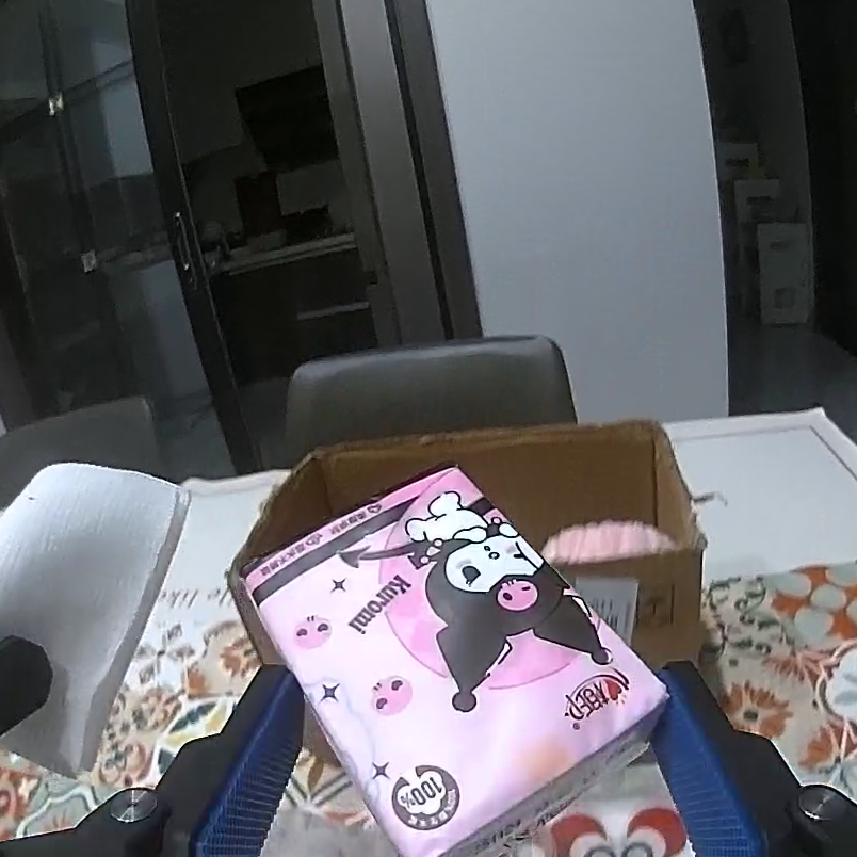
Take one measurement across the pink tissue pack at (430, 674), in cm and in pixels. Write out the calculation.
Physical span ≈ 4.8 cm
Edges: (328, 739), (569, 587)
Span in the image = √((569 − 328)² + (739 − 587)²) = 285 px
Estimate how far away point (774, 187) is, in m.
3.12
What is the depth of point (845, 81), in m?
2.19
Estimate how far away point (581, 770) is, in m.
0.10
